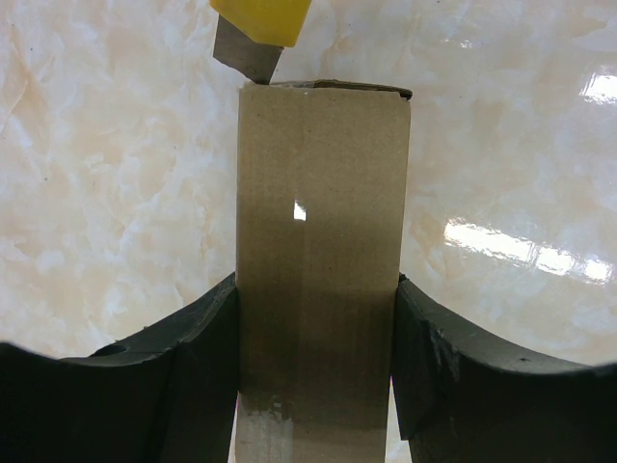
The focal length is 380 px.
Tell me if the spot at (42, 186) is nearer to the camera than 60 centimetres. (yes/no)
Yes
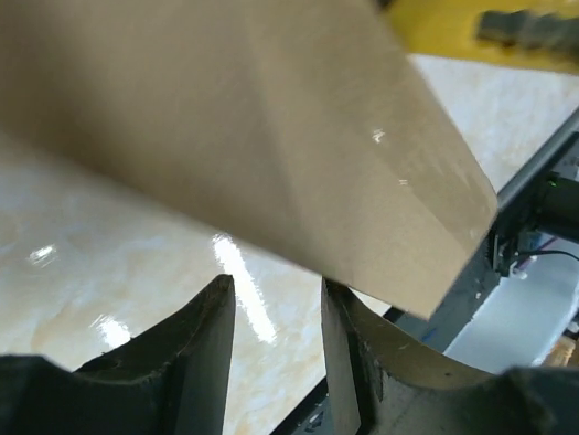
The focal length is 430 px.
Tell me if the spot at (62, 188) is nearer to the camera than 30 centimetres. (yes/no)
Yes
